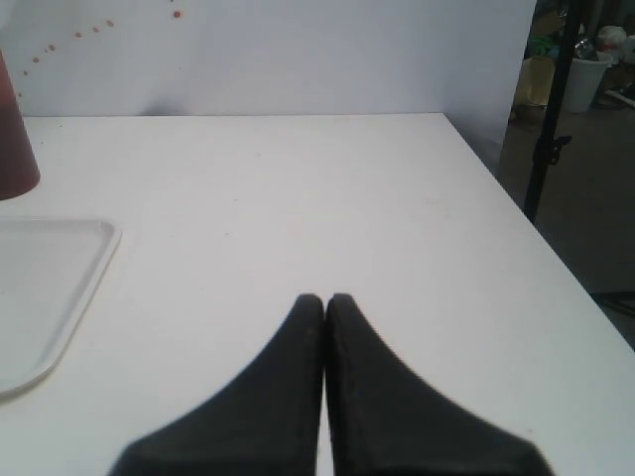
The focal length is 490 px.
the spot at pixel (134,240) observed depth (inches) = 17.5
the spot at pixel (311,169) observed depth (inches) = 22.7
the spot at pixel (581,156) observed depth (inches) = 98.1
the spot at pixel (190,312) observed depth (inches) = 14.6
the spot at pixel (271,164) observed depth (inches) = 22.9
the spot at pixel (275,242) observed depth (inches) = 17.7
